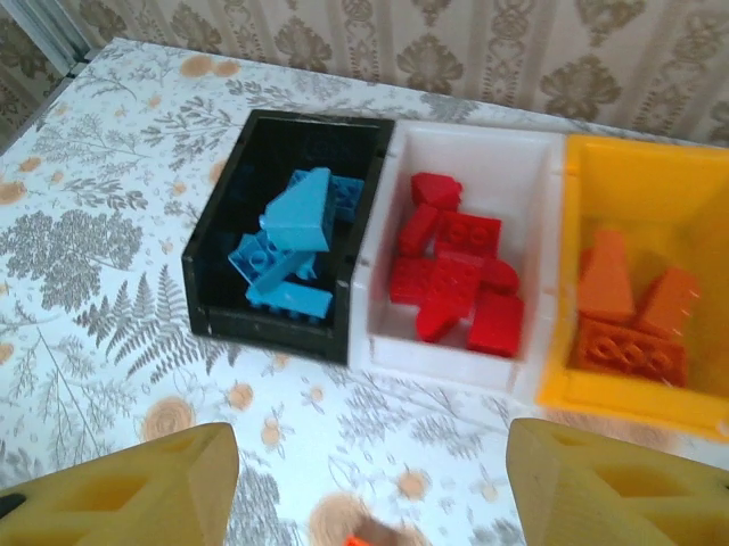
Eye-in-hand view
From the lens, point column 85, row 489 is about 6.8 cm away.
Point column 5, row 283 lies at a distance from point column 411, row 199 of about 38.1 cm.
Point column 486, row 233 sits 34.0 cm from the camera.
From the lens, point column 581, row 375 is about 26.4 cm away.
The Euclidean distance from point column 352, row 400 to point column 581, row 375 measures 15.3 cm.
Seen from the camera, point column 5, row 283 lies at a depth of 40.7 cm.
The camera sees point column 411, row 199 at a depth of 36.4 cm.
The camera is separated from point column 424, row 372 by 28.5 cm.
